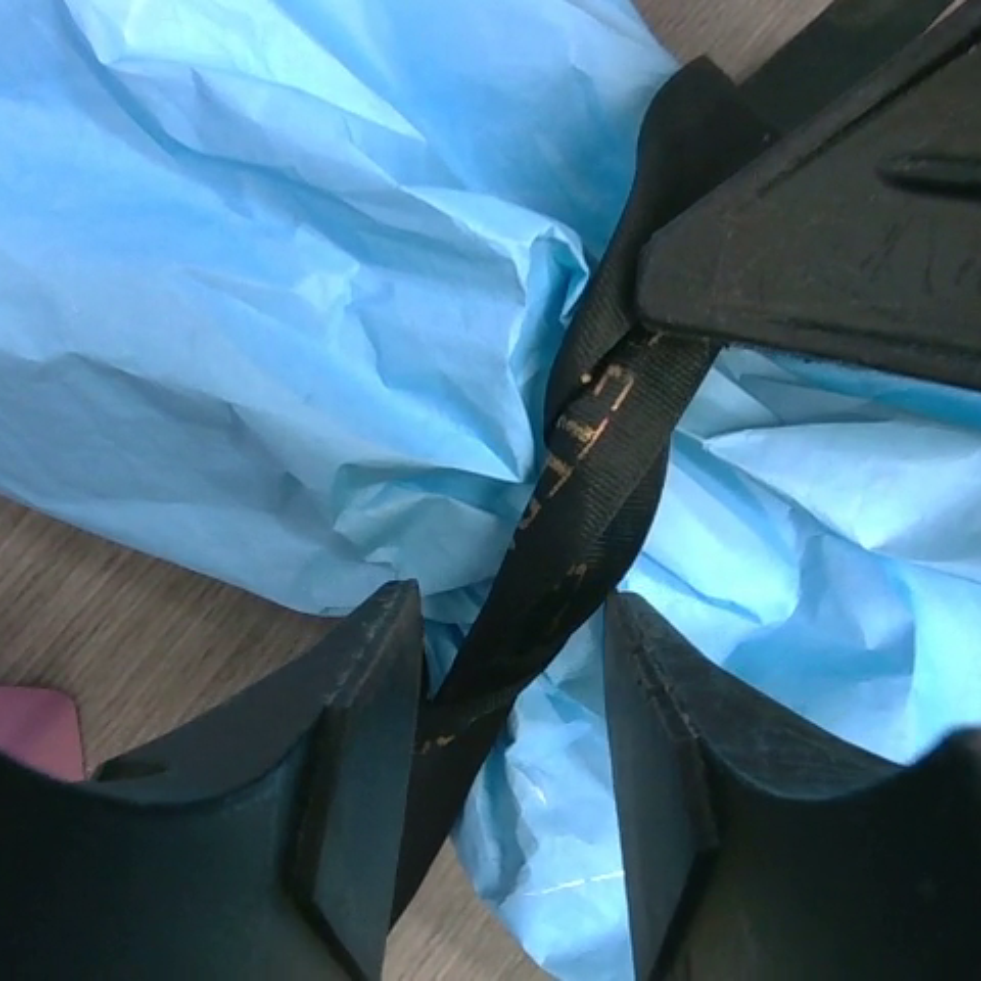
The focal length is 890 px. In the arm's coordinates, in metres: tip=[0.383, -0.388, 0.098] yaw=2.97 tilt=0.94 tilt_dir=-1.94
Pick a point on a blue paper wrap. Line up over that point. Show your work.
Blue paper wrap: at (152, 246)
Spot straight below the gripper: (504, 601)
Error right in the image ~ -0.055 m
Error up in the image ~ 0.053 m
Image right, in the arm's axes = (cos(yaw), sin(yaw)) = (cos(2.97), sin(2.97)) = (-0.985, 0.171)
Image up, in the arm's axes = (-sin(yaw), cos(yaw)) = (-0.171, -0.985)
Move = error right * image right + error up * image up = -0.055 * (-0.985, 0.171) + 0.053 * (-0.171, -0.985) = (0.045, -0.062) m
New position = tip + move = (0.383, -0.388) + (0.045, -0.062) = (0.428, -0.450) m
Distance to move = sqrt(0.045**2 + (-0.062)**2) = 0.077 m
Lined up to begin with (within 0.02 m)? 0.077 >= 0.02, so no
